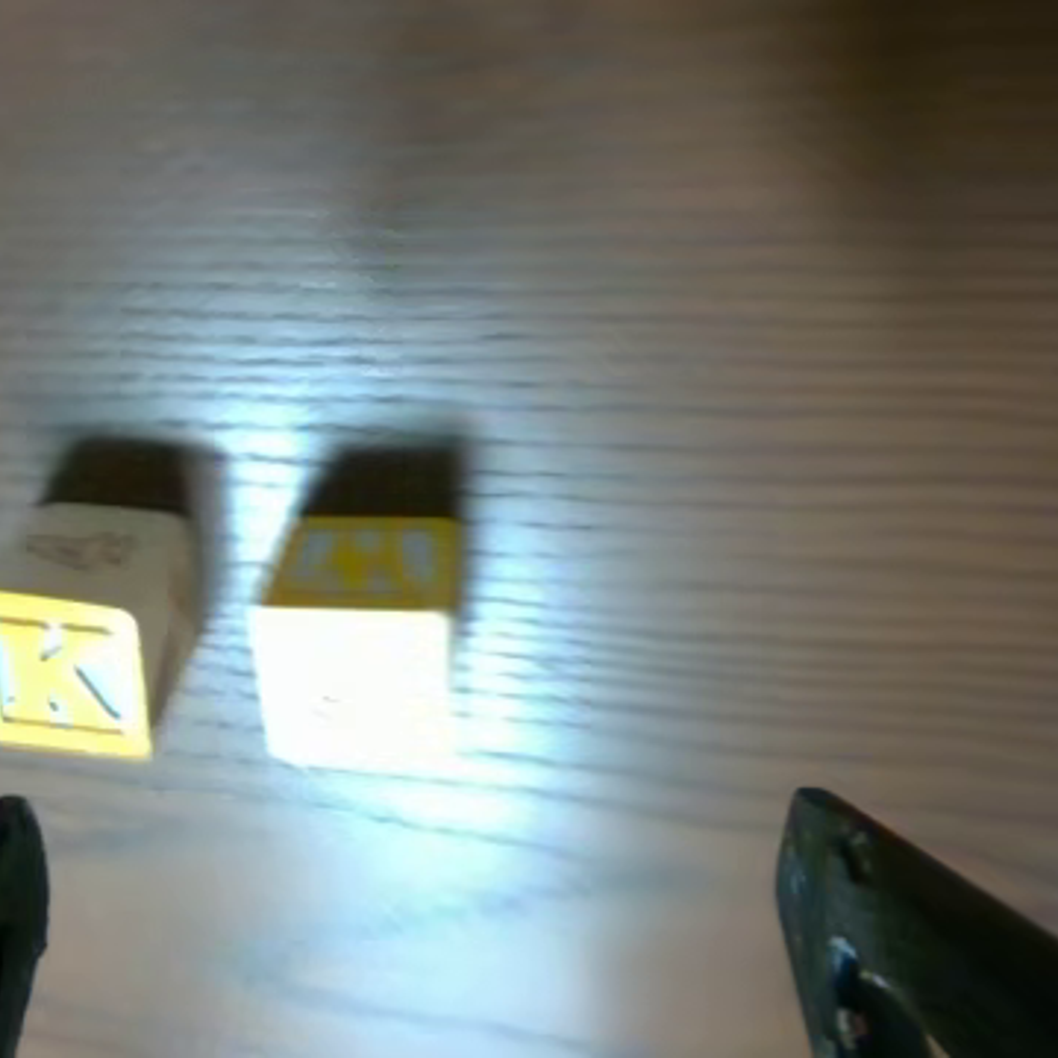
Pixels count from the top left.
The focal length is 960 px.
Where along the depth axis is the plain whitish block at (354, 615), counting from the camera in millimetres? Answer: 140 mm.
Is the plain whitish block at (354, 615) more than 20 mm in width? Answer: Yes.
